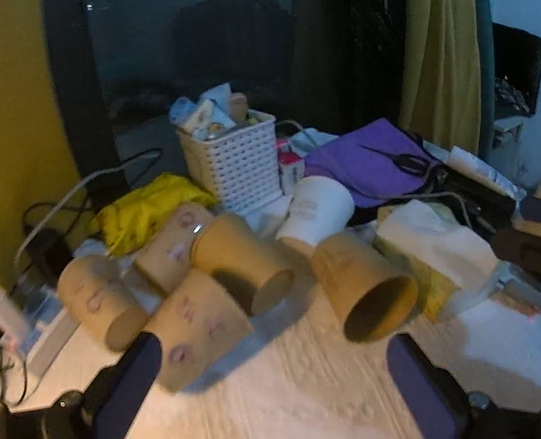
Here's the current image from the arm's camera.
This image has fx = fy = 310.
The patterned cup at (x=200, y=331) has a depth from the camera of 19.8 centimeters.
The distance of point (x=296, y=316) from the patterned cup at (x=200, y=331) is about 10.0 centimeters.
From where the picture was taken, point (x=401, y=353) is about 9.5 centimeters away.
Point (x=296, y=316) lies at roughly 26.6 centimeters from the camera.
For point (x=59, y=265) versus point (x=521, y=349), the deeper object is point (x=59, y=265).
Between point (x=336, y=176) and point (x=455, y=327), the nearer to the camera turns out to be point (x=455, y=327).
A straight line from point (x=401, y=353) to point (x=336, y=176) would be 32.0 centimeters long.
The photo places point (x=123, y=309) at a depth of 22.5 centimeters.
